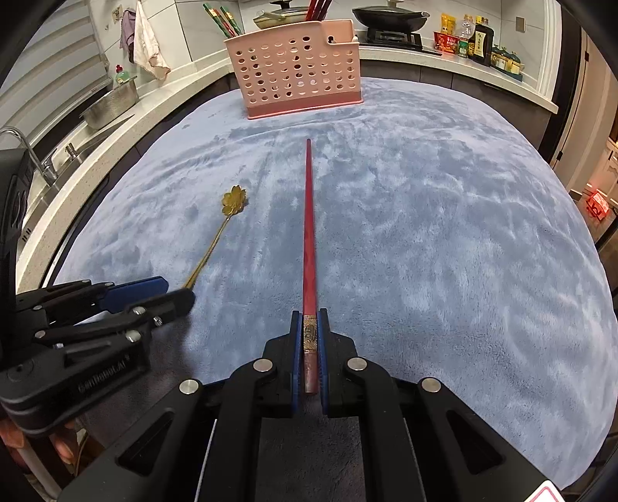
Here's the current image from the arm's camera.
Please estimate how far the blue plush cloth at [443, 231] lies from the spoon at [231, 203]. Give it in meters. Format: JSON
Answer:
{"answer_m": 0.175}
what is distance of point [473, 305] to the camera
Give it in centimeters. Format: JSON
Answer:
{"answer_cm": 12.2}
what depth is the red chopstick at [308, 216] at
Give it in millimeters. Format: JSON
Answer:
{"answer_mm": 177}
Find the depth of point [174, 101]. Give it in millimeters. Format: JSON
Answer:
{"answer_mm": 449}
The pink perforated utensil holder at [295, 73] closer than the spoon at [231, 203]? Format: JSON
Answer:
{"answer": false}
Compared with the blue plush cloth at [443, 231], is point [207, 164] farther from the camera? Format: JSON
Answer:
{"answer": true}
